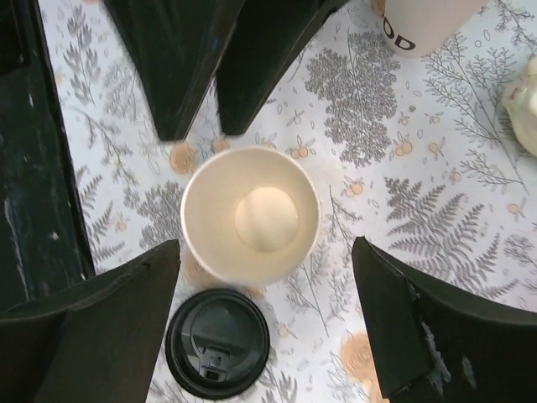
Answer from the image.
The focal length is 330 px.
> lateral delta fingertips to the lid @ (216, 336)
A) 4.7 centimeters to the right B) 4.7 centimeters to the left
B)
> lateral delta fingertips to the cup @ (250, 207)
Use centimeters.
1.7 centimeters to the left.
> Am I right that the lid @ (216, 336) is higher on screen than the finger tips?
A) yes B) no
B)
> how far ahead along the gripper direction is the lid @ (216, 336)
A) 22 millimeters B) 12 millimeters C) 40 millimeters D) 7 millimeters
A)
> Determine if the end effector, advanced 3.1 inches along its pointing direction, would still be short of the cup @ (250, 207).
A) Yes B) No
A)
